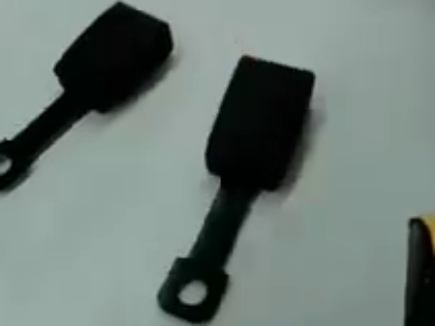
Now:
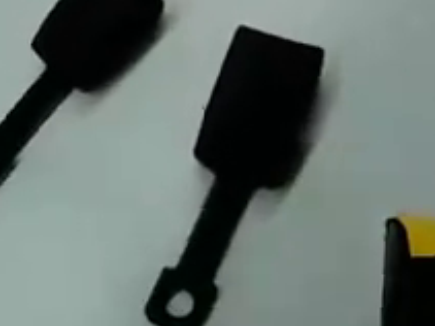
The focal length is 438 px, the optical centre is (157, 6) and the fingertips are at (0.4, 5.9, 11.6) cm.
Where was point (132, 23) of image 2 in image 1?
[145, 58]
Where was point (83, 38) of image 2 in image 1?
[100, 67]
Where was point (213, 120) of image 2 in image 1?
[220, 131]
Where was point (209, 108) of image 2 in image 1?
[217, 120]
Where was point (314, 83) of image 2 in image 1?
[306, 103]
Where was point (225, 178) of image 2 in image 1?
[229, 181]
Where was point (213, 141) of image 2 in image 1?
[221, 148]
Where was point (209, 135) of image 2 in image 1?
[217, 142]
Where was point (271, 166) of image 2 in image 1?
[272, 171]
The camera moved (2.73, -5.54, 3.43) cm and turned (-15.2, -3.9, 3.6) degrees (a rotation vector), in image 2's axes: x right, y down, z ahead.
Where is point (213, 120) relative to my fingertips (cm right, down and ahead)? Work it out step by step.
Match in image 1: (220, 131)
Lens distortion: small
Corrected for the turn = (220, 131) rotated by (15.2, 3.9, -3.6) degrees = (252, 7)
Disparity in y = 7 - 120 = -113 px
Pixels from centre = 7 - 6 = 1 px
Depth = (focal length · move down - pixels from centre · move ahead) / disparity = (438 · (-5.54) - 1 · 3.43) / (-113) = (-2426.52 - 3.43) / (-113) = -2429.95 / (-113) = 21.5 cm
Right of the camera ≈ 2.9 cm
Down from the camera ≈ 5.8 cm
From the fingertips = (right, down, depth) - fingertips = (2.9, 5.8, 21.5) - (0.4, 5.9, 11.6) = (2.5, -0.1, 9.9) cm
Is that point where the fingertips would close? no
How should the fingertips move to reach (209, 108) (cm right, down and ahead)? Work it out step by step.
Match in image 1: (217, 120)
Lens distortion: small
Corrected for the turn = (217, 120) rotated by (15.2, 3.9, -3.6) degrees = (249, -3)
Disparity in y = -3 - 108 = -111 px
Pixels from centre = -3 - 6 = -9 px
Depth = (focal length · move down - pixels from centre · move ahead) / disparity = (438 · (-5.54) - (-9) · 3.43) / (-111) = (-2426.52 - (-30.87)) / (-111) = -2395.65 / (-111) = 21.6 cm
Right of the camera ≈ 2.6 cm
Down from the camera ≈ 5.2 cm
From the fingertips = (right, down, depth) - fingertips = (2.6, 5.2, 21.6) - (0.4, 5.9, 11.6) = (2.2, -0.7, 10.0) cm
Is that point where the fingertips would close? no
